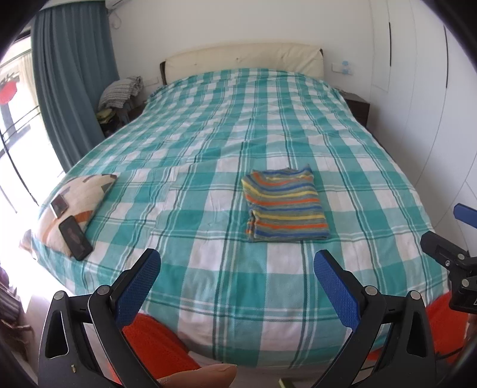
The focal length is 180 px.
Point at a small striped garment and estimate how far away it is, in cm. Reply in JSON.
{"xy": [285, 204], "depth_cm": 47.2}
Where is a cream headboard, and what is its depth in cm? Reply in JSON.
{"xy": [244, 58], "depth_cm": 141.0}
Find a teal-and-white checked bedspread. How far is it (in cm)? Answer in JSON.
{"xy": [209, 143], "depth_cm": 77.6}
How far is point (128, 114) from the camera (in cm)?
192.6
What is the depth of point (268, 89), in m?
1.297
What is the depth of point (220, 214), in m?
0.493
